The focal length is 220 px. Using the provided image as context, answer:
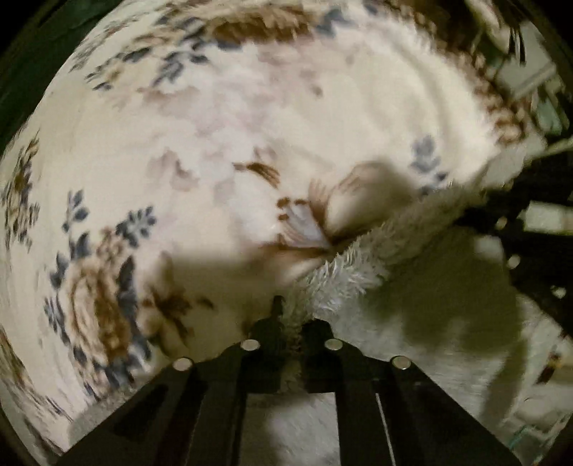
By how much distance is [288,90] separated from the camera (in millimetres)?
178

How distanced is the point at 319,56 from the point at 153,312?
0.32 meters

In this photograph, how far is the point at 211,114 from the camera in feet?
0.57

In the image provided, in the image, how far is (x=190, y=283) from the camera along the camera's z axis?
16.5 centimetres

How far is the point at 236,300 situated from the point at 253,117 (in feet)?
0.53

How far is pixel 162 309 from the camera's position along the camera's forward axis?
0.533 ft

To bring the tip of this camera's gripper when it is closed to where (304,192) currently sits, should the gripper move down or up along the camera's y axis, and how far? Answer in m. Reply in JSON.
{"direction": "up", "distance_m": 0.075}

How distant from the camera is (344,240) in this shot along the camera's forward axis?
16.8cm

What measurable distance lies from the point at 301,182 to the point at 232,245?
0.244 feet

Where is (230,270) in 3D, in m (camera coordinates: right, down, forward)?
(-0.046, 0.021, 0.167)

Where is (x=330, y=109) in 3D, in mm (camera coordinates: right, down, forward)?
(38, -125, 175)

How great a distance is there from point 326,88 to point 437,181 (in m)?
0.14

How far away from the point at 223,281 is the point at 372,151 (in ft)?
0.55

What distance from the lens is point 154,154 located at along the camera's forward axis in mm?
170

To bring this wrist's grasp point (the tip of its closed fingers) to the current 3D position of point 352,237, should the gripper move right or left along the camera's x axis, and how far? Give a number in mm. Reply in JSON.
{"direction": "right", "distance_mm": 50}

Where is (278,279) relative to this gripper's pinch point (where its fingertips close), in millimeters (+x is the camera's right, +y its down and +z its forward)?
(-7, -7, 35)

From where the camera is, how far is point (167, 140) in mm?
171

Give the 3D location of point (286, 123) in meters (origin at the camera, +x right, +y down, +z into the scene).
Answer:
(-0.002, -0.106, 0.175)

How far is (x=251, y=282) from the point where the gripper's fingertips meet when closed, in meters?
0.05

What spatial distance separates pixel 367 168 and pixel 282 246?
9.7 centimetres

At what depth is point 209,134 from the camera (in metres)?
0.17

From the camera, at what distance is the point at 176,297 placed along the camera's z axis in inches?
6.45
